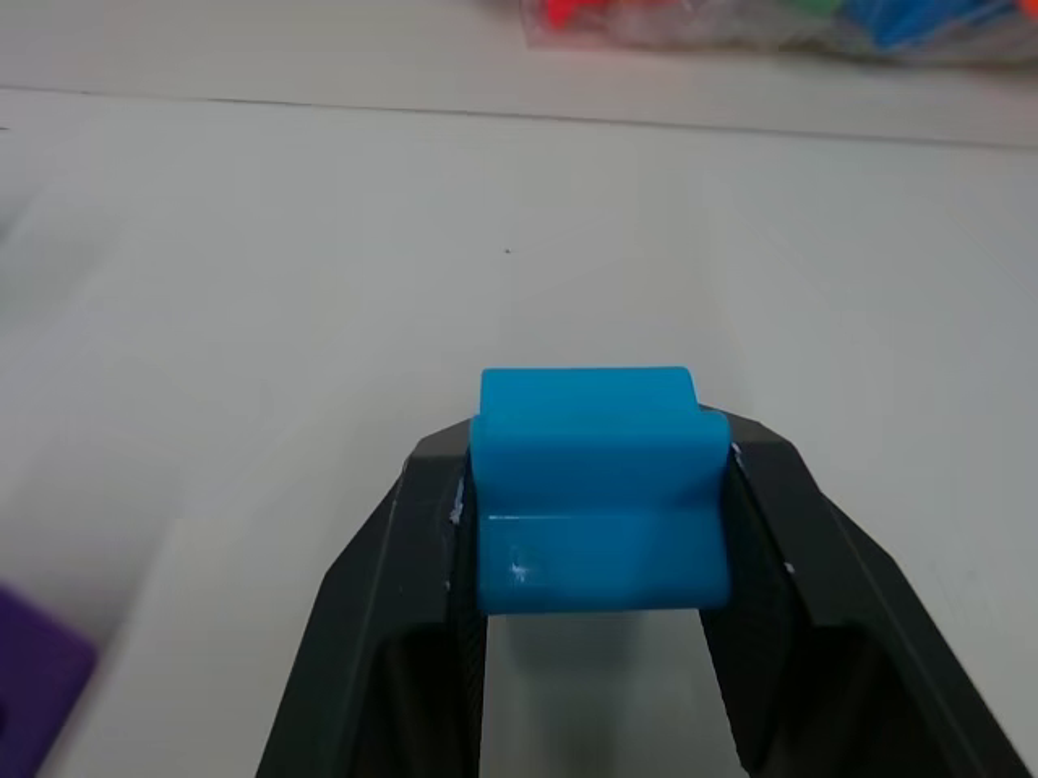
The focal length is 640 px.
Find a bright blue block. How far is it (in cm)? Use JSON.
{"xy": [600, 462], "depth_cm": 7.5}
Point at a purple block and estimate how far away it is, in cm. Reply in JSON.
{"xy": [44, 660], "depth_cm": 8.0}
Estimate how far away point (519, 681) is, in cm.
8.6
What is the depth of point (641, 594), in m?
0.073
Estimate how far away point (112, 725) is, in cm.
8.2
